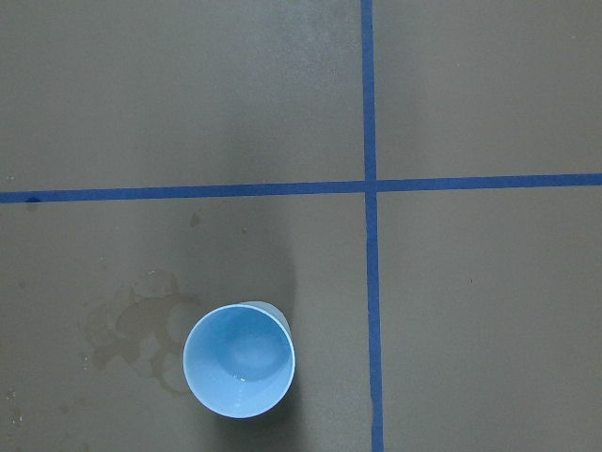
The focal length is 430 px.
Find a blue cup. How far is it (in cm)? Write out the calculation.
Position in the image: (239, 352)
Opposite edges: (228, 305), (250, 416)
Size in the image = √((250 − 228)² + (416 − 305)²) = 113 px
True size ≈ 8.9 cm
Distance = focal length × true size / size in the image = 430 × 8.9 / 113 = 33.9 cm
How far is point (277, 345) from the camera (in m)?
0.369
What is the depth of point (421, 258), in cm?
37.4
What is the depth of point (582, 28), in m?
0.371
